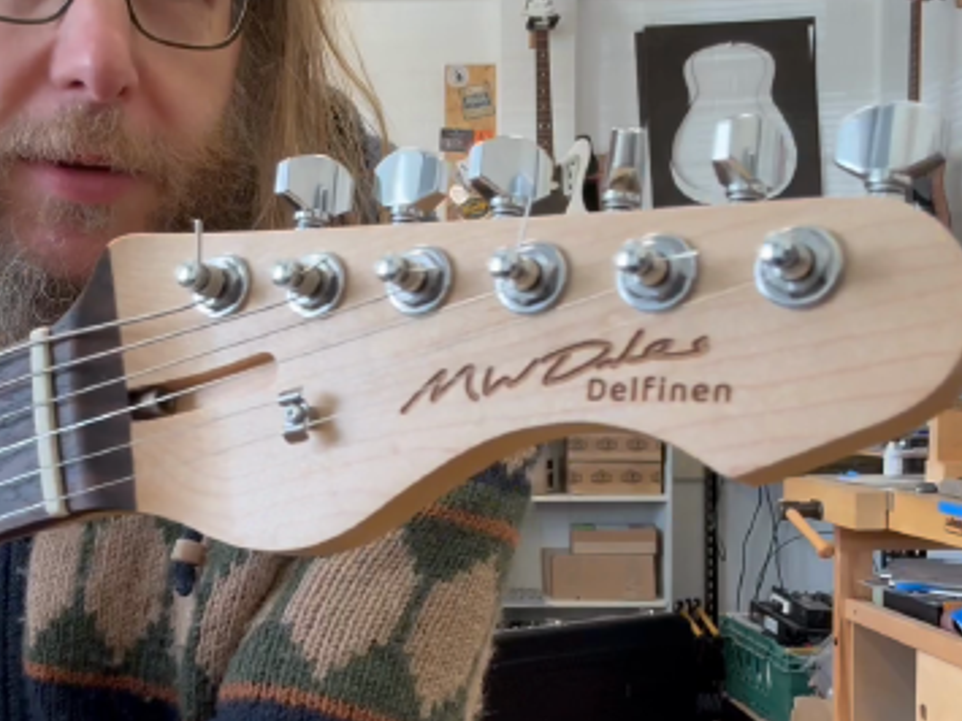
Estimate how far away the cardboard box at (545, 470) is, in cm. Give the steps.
Edges: (548, 442), (546, 494)
Real size ~ 14.9 cm
Size in the image = sqrt((548 - 546)**2 + (494 - 442)**2) = 52 px
Focal length ~ 1230 px
Depth = focal length * real size / size in the image = 1230 * 14.9 / 52 = 352.4 cm
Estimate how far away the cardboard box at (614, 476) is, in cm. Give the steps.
Edges: (566, 478), (663, 478)
Real size ~ 27.1 cm
Size in the image = 663 - 566 = 97 px
Depth = focal length * real size / size in the image = 1230 * 27.1 / 97 = 343.6 cm
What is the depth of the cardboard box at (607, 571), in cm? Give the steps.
Edges: (543, 574), (657, 580)
Real size ~ 32.3 cm
Size in the image = sqrt((657 - 543)**2 + (580 - 574)**2) = 114 px
Depth = focal length * real size / size in the image = 1230 * 32.3 / 114 = 348.5 cm
